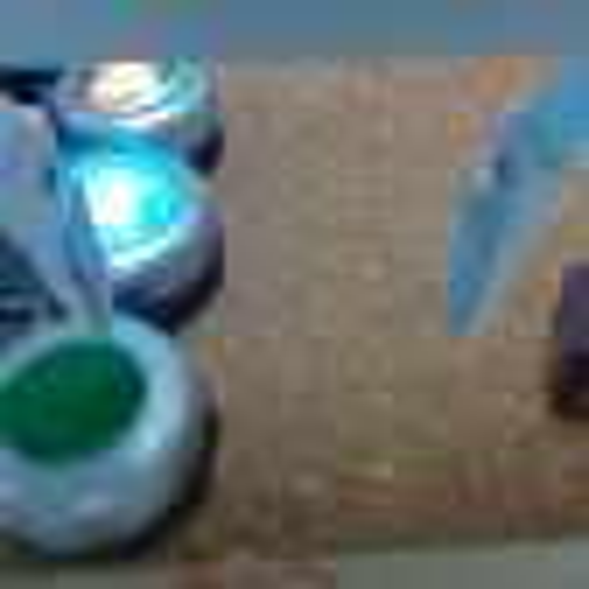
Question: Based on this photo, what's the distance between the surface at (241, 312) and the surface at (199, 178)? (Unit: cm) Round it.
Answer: 5cm

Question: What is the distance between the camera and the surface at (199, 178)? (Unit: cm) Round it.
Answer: 27cm

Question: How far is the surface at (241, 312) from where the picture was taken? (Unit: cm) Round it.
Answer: 28cm

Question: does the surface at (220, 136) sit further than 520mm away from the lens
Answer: no

